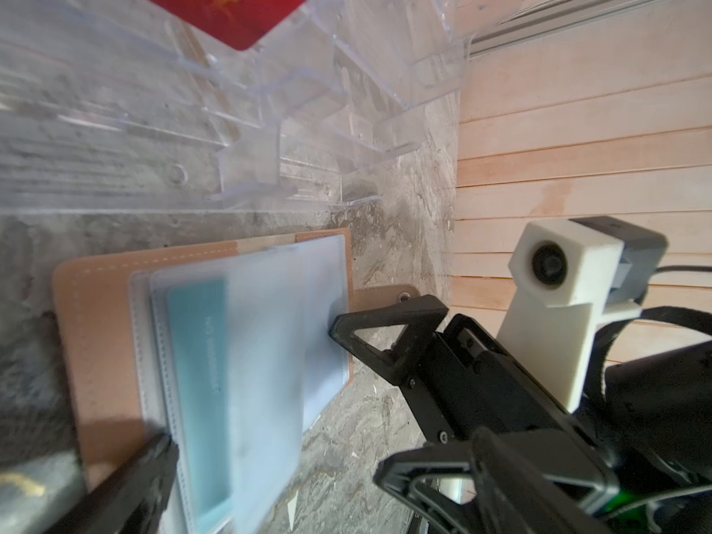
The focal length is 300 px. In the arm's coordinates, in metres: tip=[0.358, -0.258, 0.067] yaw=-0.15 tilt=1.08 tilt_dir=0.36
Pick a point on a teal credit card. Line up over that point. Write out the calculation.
Teal credit card: at (198, 360)
Where the gripper would land: (228, 408)
Error right in the picture: about -0.013 m
Error up in the picture: about 0.021 m
Picture right, in the arm's axes = (cos(yaw), sin(yaw)) = (cos(-0.15), sin(-0.15)) = (0.989, -0.149)
Picture up, in the arm's axes = (-sin(yaw), cos(yaw)) = (0.149, 0.989)
Move = error right * picture right + error up * picture up = -0.013 * (0.989, -0.149) + 0.021 * (0.149, 0.989) = (-0.010, 0.023) m
New position = tip + move = (0.358, -0.258) + (-0.010, 0.023) = (0.348, -0.235) m
Length of the move = sqrt((-0.010)^2 + 0.023^2) = 0.025 m
Lined up before moving (within 0.02 m)? 0.025 >= 0.02, so no
